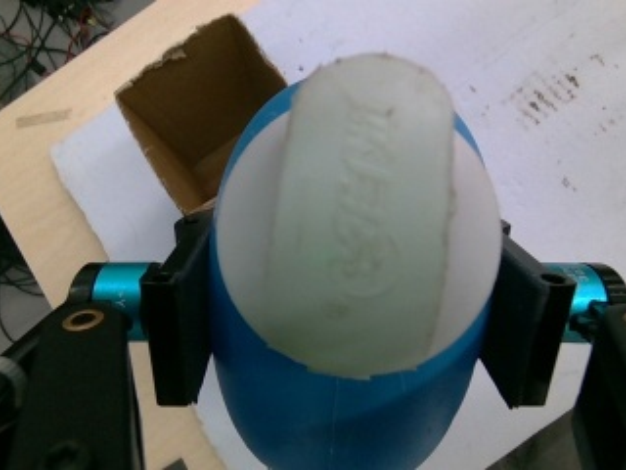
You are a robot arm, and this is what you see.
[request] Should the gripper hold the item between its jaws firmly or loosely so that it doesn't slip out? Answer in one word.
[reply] Firmly
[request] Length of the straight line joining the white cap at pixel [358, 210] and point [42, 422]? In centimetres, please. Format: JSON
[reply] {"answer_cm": 4.9}
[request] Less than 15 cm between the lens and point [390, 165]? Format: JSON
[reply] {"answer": true}
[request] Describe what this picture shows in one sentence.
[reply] A black gripper with teal parts holds a rounded blue and white object with a pale, embossed piece on top, above a table with a white sheet and an open cardboard box.
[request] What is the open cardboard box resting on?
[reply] The cardboard box is resting on a white sheet that lies on a wooden table.
